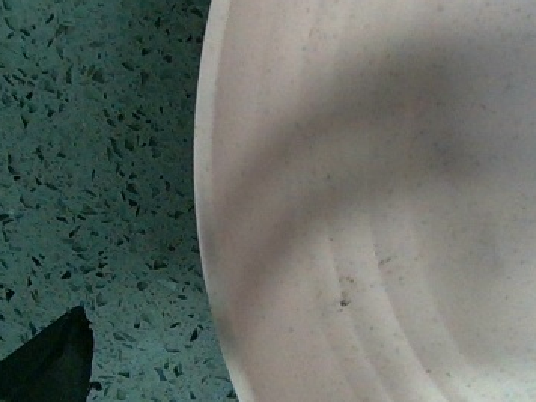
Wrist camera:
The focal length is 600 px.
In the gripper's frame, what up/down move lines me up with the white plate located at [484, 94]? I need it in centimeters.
2.8 cm up
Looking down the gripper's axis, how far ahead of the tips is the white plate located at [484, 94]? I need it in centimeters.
3.8 cm
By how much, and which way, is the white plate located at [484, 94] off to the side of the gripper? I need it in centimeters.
3.1 cm to the right
